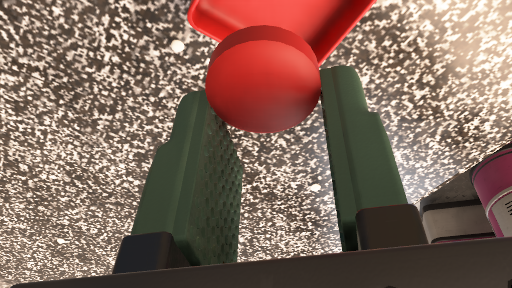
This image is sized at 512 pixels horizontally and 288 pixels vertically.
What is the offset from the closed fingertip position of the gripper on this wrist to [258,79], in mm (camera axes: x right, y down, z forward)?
(-6, -11, -25)

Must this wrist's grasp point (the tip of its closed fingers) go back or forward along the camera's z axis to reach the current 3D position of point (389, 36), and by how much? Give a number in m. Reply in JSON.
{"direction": "forward", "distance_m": 0.147}

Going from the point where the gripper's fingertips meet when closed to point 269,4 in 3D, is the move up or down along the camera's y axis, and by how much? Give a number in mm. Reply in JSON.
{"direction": "up", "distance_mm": 84}

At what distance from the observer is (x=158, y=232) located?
8.4 cm

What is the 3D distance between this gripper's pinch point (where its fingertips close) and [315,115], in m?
0.20

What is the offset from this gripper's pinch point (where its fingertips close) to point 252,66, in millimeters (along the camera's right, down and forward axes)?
(-8, -14, -27)

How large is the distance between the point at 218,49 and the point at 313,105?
0.100 ft

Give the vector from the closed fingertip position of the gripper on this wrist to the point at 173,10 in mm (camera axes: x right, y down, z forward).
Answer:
(-61, -82, 138)

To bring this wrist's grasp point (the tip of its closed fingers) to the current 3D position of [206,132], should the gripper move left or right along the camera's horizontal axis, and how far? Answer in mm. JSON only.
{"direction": "left", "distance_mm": 20}

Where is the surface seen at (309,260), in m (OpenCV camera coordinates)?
(0.009, 0.019, 0.066)

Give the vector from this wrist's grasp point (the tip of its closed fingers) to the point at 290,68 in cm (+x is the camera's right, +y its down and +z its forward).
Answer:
(0.2, -1.3, -2.7)

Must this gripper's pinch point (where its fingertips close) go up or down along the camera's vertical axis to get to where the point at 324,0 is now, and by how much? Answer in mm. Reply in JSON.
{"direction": "up", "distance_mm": 85}

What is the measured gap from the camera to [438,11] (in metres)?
0.26

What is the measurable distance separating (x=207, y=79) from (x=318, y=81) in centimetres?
3.0

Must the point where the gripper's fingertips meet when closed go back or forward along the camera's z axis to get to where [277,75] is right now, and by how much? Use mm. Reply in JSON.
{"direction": "back", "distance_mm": 26}

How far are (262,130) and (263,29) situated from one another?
2.9cm

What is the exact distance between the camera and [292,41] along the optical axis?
104 millimetres

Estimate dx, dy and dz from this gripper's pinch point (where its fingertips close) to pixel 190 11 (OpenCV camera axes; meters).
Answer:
(-0.046, -0.073, 0.110)

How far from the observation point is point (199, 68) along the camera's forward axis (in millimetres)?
301

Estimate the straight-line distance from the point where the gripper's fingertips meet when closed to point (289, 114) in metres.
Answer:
0.02
